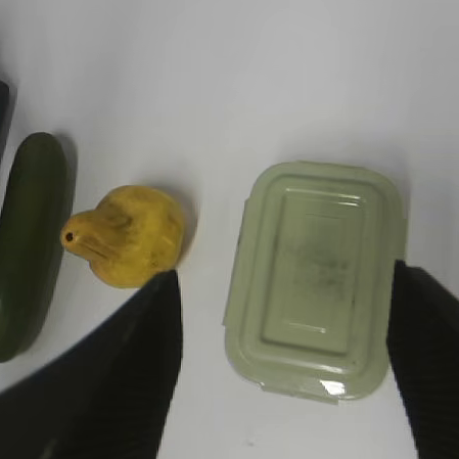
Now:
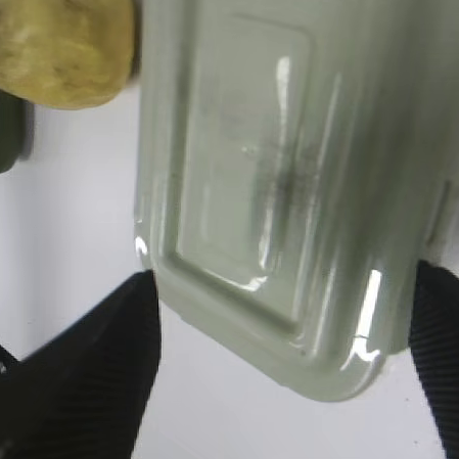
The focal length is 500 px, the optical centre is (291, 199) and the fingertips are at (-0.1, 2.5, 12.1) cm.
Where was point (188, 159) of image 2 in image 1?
[276, 280]
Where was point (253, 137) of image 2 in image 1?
[315, 262]
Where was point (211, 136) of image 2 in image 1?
[291, 266]
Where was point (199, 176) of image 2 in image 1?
[283, 288]
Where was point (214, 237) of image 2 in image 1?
[293, 319]
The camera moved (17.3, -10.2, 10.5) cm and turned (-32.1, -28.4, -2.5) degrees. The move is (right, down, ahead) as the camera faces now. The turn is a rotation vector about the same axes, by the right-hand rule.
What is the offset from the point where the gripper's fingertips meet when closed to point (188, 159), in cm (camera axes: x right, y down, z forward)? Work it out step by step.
In image 1: (276, 280)
Lens distortion: small
With the camera's turn undone = (276, 280) rotated by (32.1, 28.4, 2.5) degrees = (562, -22)
Parallax in x = 562 - 188 = 374 px
Pixels from centre = 562 - 291 = 271 px
Depth = (focal length * move right - pixels from centre * move ahead) / parallax = (500 * 17.3 - 271 * 10.5) / 374 = (8650 - 2845.5) / 374 = 5804.5 / 374 = 15.5 cm
Right of the camera = (x - centre x) * depth / focal length = (188 - 291) * 15.5 / 500 = -3.2 cm
Down from the camera = (y - centre y) * depth / focal length = (159 - 199) * 15.5 / 500 = -1.2 cm
From the fingertips = (right, down, depth) - fingertips = (-3.2, -1.2, 15.5) - (-0.1, 2.5, 12.1) = (-3.1, -3.7, 3.4) cm
Would the fingertips close on that exact spot? no
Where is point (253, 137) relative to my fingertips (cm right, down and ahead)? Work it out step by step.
In image 1: (315, 262)
Lens distortion: small
With the camera's turn undone = (315, 262) rotated by (32.1, 28.4, 2.5) degrees = (623, -48)
Parallax in x = 623 - 253 = 370 px
Pixels from centre = 623 - 291 = 332 px
Depth = (focal length * move right - pixels from centre * move ahead) / parallax = (500 * 17.3 - 332 * 10.5) / 370 = (8650 - 3486) / 370 = 5164 / 370 = 14.0 cm
Right of the camera = (x - centre x) * depth / focal length = (253 - 291) * 14.0 / 500 = -1.1 cm
Down from the camera = (y - centre y) * depth / focal length = (137 - 199) * 14.0 / 500 = -1.7 cm
From the fingertips = (right, down, depth) - fingertips = (-1.1, -1.7, 14.0) - (-0.1, 2.5, 12.1) = (-1.0, -4.2, 1.9) cm
Would the fingertips close on that exact spot? no
